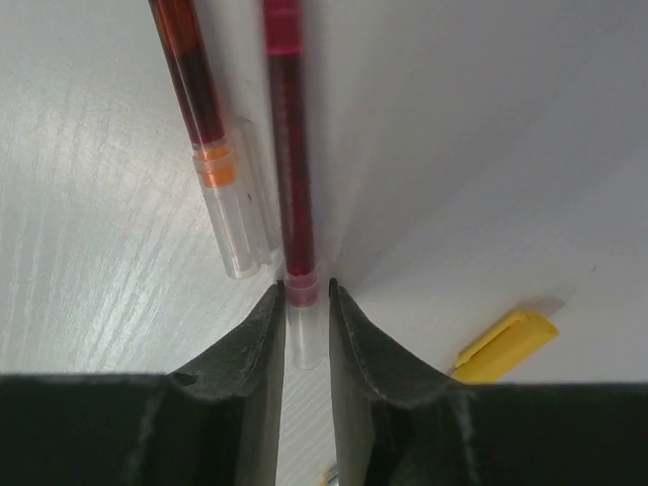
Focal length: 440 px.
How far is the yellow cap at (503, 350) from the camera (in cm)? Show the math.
Actual size ≈ 1.6 cm
Endpoints: (488, 330), (514, 366)
Apparent size = √((514 − 488)² + (366 − 330)²) = 44 px
Depth = focal length × actual size ÷ apparent size = 440 × 1.6 ÷ 44 = 16.0 cm
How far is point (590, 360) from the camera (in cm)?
16.9
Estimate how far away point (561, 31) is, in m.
0.10
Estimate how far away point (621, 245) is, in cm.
13.9
